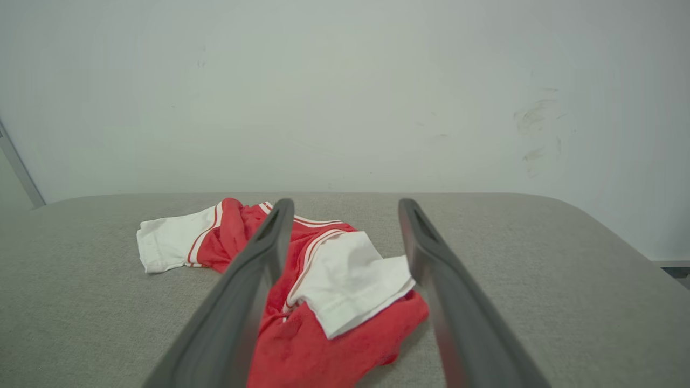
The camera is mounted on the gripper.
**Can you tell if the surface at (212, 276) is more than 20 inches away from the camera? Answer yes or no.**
No

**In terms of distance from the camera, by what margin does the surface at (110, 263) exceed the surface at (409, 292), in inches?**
The surface at (110, 263) sits 3.6 inches further back.

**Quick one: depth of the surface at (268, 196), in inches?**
Close to 19.9 inches.

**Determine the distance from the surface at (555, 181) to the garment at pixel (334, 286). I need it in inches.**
The distance is about 26.0 inches.

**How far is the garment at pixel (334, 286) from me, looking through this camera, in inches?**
That's 7.8 inches.

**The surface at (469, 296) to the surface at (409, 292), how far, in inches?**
It's about 7.1 inches.

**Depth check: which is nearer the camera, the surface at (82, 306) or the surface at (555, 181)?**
The surface at (82, 306) is in front.

